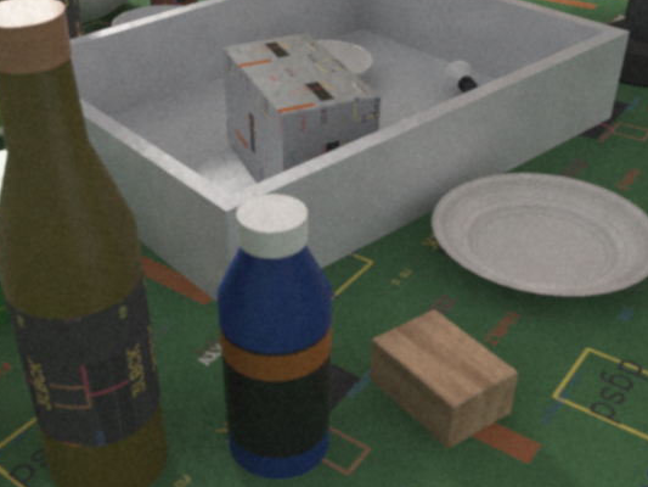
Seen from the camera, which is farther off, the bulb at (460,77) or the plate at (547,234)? The bulb, I'd say.
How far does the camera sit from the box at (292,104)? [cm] Roughly 56.9 centimetres.
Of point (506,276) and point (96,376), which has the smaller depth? That's point (96,376).
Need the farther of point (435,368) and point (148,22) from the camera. My answer is point (148,22).
